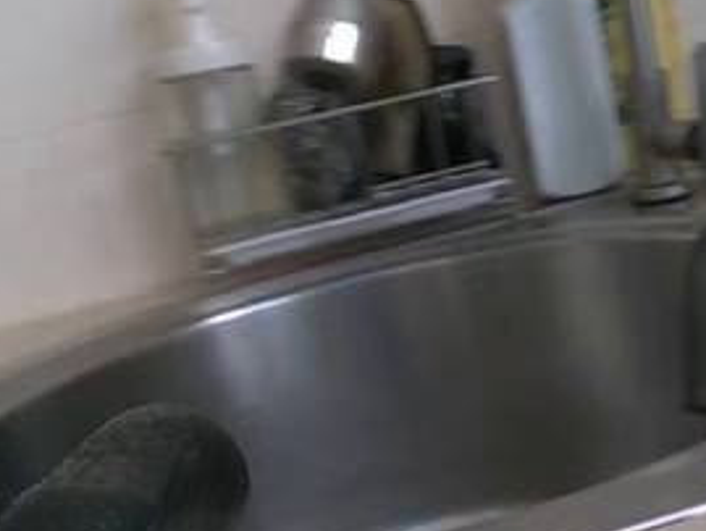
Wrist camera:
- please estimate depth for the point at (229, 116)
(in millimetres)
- 650 millimetres.
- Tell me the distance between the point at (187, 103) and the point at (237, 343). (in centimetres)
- 14.8 centimetres.
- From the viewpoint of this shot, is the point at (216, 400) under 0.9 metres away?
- Yes.
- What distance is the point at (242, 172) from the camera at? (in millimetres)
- 655 millimetres.
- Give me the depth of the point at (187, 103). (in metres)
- 0.645 metres.
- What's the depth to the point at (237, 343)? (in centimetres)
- 60.0 centimetres.
